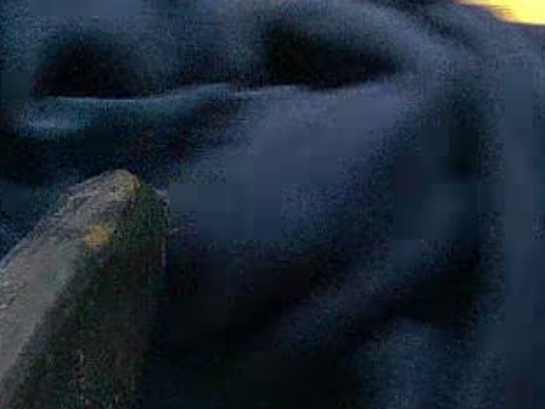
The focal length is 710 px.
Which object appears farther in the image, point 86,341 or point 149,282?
point 149,282

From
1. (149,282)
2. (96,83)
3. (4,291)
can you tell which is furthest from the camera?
(96,83)

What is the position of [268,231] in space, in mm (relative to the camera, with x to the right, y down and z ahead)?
(-1, 4, 109)

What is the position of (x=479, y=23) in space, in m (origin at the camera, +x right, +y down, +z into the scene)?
(0.039, -0.035, 0.130)

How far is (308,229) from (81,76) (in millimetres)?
47

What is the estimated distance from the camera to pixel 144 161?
11.7cm

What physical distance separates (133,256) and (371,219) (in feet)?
0.134

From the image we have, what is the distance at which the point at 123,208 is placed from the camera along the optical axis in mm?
87

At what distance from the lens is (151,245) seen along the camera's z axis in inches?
3.75

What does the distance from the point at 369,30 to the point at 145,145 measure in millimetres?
44

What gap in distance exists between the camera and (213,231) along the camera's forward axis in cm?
10.9

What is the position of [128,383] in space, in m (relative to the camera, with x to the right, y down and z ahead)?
(-0.018, 0.022, 0.089)

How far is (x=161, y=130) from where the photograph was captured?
11.5 cm

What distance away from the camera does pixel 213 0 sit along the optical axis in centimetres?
13.0

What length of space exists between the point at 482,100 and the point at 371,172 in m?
0.024

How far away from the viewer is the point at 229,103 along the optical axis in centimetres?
11.6

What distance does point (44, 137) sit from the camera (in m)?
0.118

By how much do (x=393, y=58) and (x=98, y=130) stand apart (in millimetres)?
51

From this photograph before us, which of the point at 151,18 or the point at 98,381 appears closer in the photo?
the point at 98,381

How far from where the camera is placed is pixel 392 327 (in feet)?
0.391

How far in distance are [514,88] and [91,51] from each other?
7.2cm

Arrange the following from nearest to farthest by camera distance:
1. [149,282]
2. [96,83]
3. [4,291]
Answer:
[4,291] < [149,282] < [96,83]
